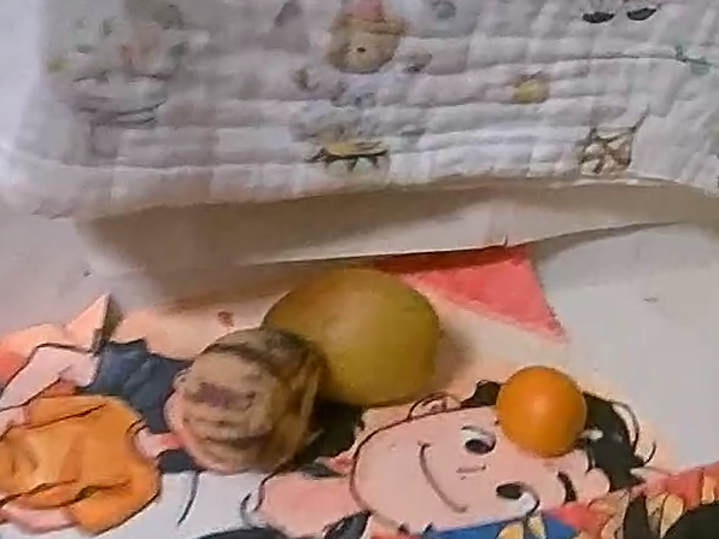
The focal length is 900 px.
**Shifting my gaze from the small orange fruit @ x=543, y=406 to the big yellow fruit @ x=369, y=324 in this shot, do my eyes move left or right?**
left

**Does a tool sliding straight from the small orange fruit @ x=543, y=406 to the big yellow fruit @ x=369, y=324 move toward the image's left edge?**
yes

